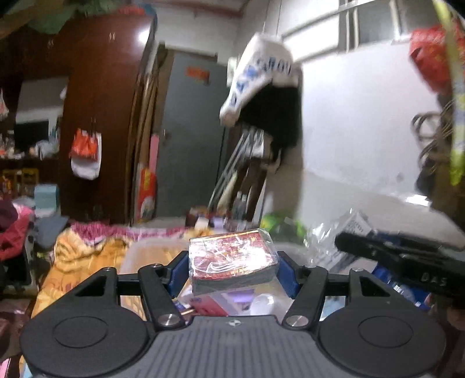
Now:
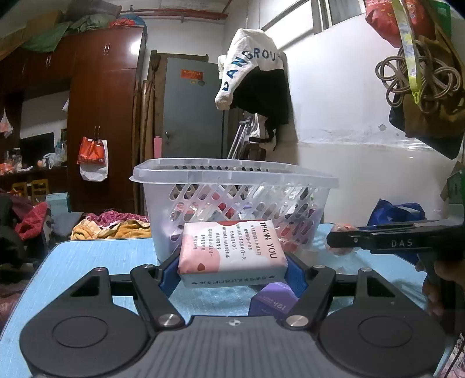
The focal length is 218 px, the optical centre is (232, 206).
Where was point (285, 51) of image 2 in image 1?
[303, 65]
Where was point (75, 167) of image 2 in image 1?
[67, 160]
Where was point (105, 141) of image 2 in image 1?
[99, 135]
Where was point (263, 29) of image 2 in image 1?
[281, 36]
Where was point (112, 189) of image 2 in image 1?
[103, 187]
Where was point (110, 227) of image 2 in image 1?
[95, 244]
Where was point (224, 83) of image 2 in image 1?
[232, 94]
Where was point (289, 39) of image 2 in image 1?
[309, 52]
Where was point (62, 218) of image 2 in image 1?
[47, 225]
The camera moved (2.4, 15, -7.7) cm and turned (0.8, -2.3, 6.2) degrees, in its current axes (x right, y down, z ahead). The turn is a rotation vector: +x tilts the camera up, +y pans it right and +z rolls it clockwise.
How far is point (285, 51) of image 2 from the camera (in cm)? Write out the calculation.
Match in image 1: (303, 65)
Lens distortion: too large to triangulate
Depth by eye ≈ 118.7 cm
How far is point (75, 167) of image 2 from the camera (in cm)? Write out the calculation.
Match in image 1: (67, 160)
Lens distortion: too large to triangulate
Depth by eye ≈ 182.7 cm
